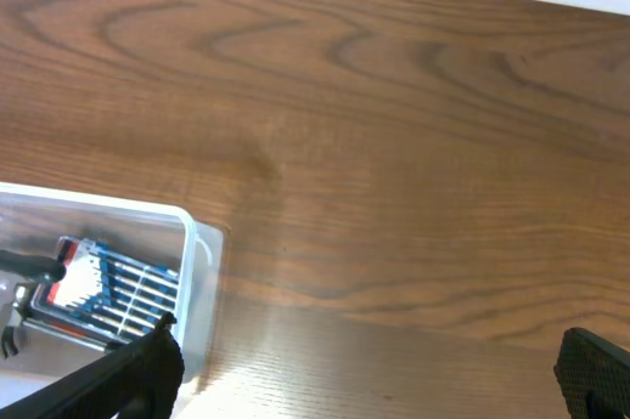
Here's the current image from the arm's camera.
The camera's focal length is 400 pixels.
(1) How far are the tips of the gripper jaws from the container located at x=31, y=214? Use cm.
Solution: I estimate 43.9 centimeters.
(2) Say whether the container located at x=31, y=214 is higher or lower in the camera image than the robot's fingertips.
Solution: The container located at x=31, y=214 is higher in the camera image.
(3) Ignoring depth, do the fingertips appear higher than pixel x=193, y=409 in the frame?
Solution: Yes.
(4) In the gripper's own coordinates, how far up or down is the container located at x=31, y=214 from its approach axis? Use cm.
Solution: Go 8.6 centimeters down.
